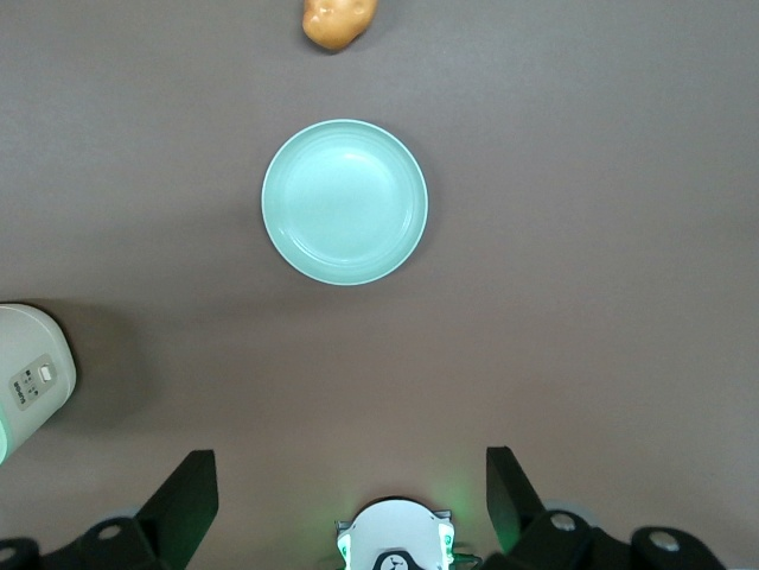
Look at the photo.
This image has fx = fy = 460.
Is the gripper going to be short of the plate at (344, 196) even after moving 20 centimetres in the direction it points? Write 1 for yes and 0 for no. 1
Which way is the plate at (344, 196) from the fingertips, left or right, and how far? Left 4.2 centimetres.
What is the up/down distance the TCP must travel in the tool frame to align with the plate at (344, 196)? Up 10.9 centimetres.
